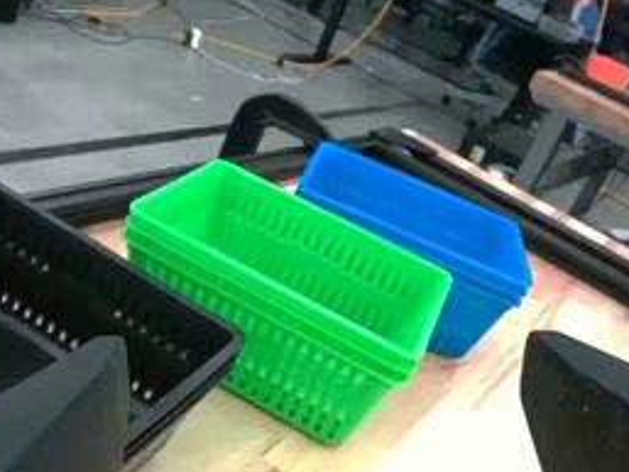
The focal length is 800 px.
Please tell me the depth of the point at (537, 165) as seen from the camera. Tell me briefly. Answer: I'd estimate 7.2 ft.
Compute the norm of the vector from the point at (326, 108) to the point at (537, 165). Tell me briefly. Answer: ~6.5 ft
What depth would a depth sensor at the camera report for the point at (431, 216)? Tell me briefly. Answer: I'd estimate 1.9 ft.
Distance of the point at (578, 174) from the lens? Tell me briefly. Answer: 9.4 ft from the camera.
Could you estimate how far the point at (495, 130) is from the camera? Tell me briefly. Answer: I'd estimate 9.7 ft.
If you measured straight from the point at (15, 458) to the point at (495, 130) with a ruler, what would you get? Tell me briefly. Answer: My estimate is 9.8 ft.
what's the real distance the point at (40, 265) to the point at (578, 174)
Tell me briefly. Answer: Around 9.0 ft.
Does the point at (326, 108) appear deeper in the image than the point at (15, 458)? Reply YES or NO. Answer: YES
